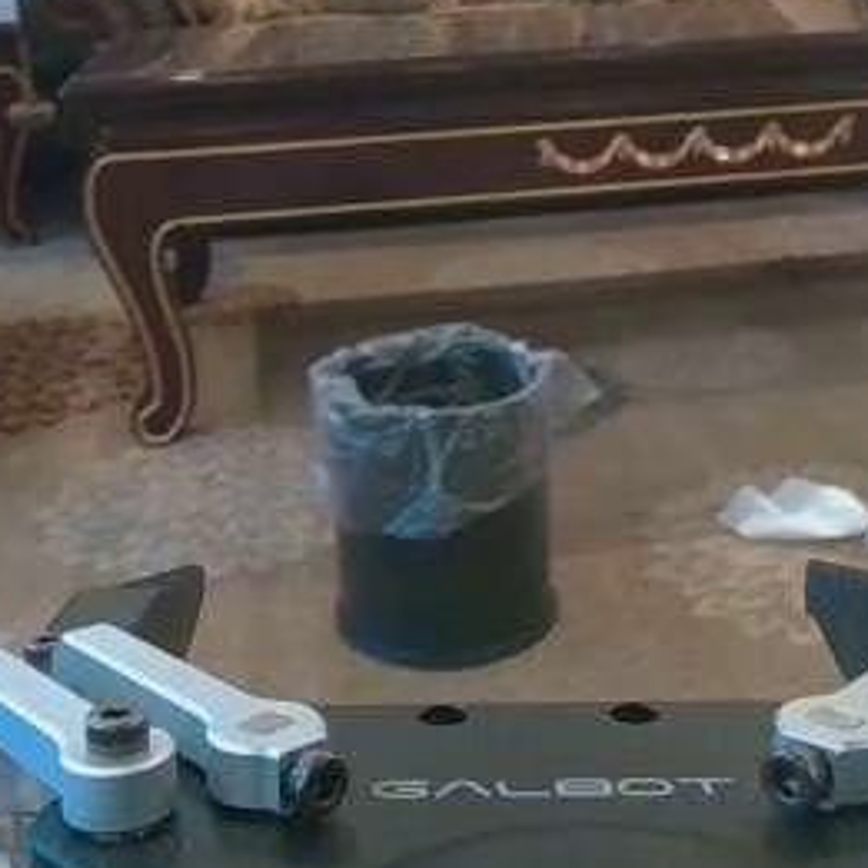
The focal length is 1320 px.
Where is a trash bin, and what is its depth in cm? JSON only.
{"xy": [470, 540], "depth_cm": 121.9}
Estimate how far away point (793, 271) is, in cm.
253.6
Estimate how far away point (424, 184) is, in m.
1.78
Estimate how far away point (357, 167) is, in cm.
177.7
